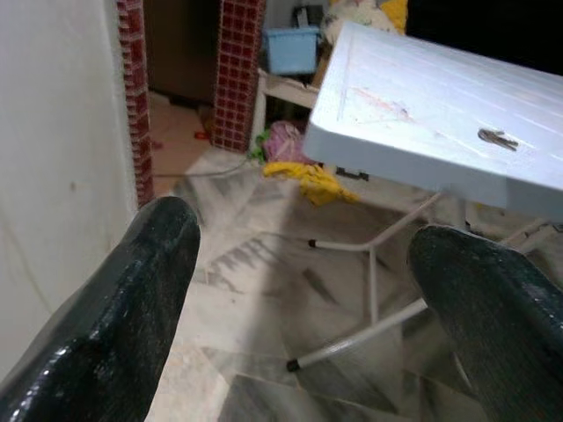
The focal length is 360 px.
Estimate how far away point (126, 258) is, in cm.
6.7
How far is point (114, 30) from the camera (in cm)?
61.0
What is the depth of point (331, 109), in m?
0.43
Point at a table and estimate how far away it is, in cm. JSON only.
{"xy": [421, 96], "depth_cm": 54.9}
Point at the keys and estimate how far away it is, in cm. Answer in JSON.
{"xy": [498, 137], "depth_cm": 46.7}
